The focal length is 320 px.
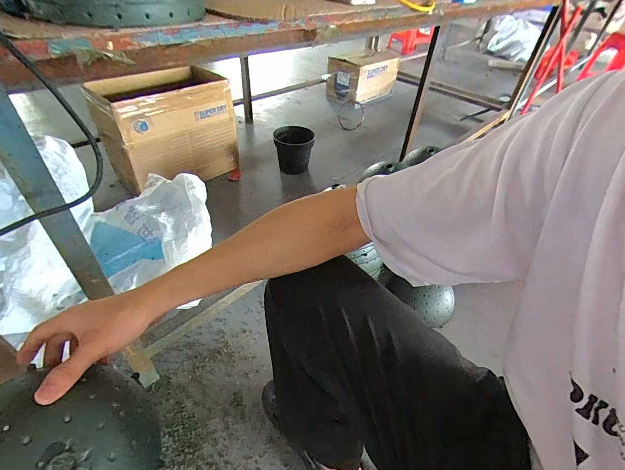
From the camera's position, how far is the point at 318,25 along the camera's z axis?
0.558 m

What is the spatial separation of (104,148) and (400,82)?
6.611 feet

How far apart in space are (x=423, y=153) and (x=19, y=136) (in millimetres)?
1040

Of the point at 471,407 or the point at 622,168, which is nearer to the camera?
the point at 622,168

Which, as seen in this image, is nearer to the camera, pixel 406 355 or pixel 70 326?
pixel 70 326

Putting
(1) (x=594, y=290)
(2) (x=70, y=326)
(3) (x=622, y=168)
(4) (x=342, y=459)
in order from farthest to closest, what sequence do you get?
(4) (x=342, y=459), (2) (x=70, y=326), (1) (x=594, y=290), (3) (x=622, y=168)

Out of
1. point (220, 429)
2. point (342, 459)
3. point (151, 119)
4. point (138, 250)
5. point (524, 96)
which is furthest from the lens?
point (524, 96)

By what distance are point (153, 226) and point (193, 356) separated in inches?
13.96

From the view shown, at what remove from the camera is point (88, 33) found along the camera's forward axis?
1.172 ft

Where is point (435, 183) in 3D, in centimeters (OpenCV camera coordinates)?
(11.2, -4.7, 29.1)

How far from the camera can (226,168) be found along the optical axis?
5.236 feet

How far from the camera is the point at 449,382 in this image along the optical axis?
405 mm

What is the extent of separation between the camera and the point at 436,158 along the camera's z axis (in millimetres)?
305

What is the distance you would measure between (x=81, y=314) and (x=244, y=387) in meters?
0.526

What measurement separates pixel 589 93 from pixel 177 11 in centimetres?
44.6

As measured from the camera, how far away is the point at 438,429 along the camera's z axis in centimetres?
38.5

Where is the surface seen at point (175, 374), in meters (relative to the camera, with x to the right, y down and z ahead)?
(-0.342, 0.349, 0.796)

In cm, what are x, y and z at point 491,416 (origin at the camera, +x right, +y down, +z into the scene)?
(21.5, 21.7, 38.2)

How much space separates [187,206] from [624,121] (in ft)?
2.600

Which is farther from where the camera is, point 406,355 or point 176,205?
point 176,205

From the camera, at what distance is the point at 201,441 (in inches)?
27.38

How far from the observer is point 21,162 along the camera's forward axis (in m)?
0.388

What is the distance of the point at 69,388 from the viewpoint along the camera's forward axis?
0.312 meters
